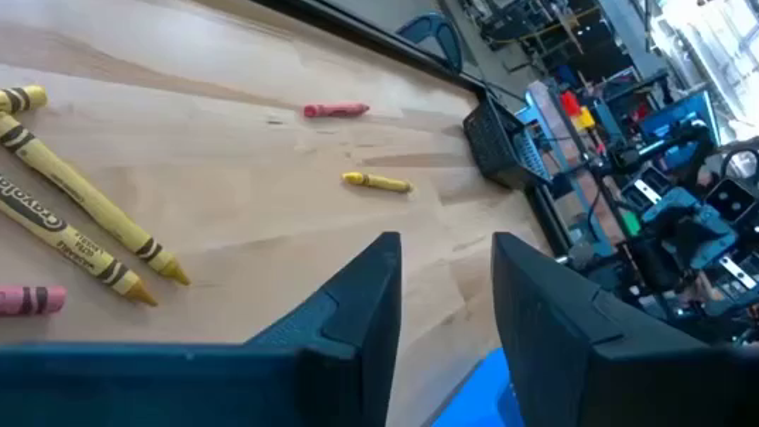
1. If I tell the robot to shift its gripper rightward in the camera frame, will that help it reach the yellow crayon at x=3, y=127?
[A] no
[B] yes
A
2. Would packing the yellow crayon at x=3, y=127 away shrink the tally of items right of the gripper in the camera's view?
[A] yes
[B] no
B
